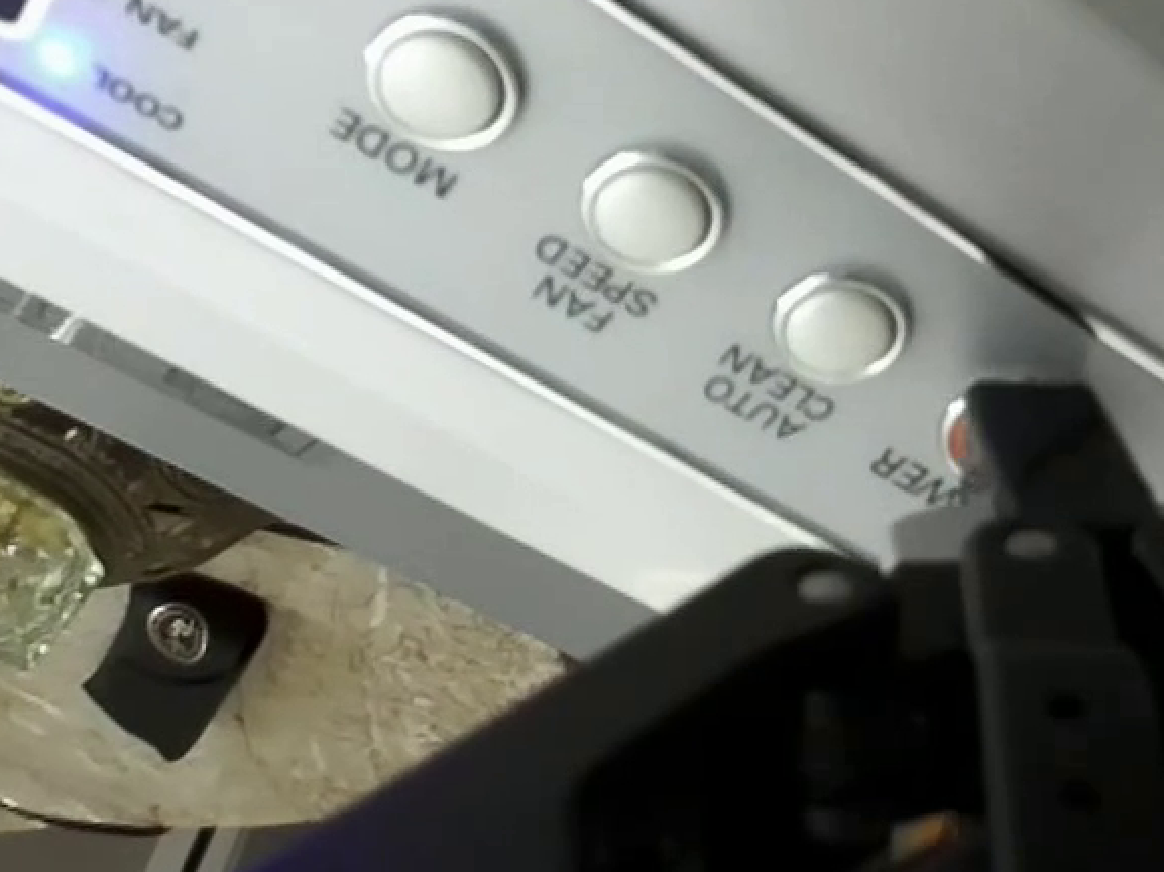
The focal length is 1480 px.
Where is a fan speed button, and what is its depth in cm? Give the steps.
Location: (650, 216)
Edge pixels: (582, 212), (723, 212)
Span in pixels = 723 - 582 = 141 px
Actual span ~ 1.6 cm
Distance from the camera = focal length * actual span / span in pixels = 1480 * 1.6 / 141 = 16.8 cm
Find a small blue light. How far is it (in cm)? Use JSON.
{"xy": [63, 53], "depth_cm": 15.7}
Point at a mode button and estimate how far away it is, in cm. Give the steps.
Location: (442, 81)
Edge pixels: (386, 26), (498, 138)
Span in pixels = sqrt((498 - 386)**2 + (138 - 26)**2) = 158 px
Actual span ~ 1.6 cm
Distance from the camera = focal length * actual span / span in pixels = 1480 * 1.6 / 158 = 15.0 cm
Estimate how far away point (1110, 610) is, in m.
0.12
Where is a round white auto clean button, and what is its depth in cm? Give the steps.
Location: (840, 328)
Edge pixels: (773, 330), (906, 330)
Span in pixels = 906 - 773 = 133 px
Actual span ~ 1.6 cm
Distance from the camera = focal length * actual span / span in pixels = 1480 * 1.6 / 133 = 17.8 cm
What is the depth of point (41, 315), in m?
0.25
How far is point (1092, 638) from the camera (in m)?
0.11
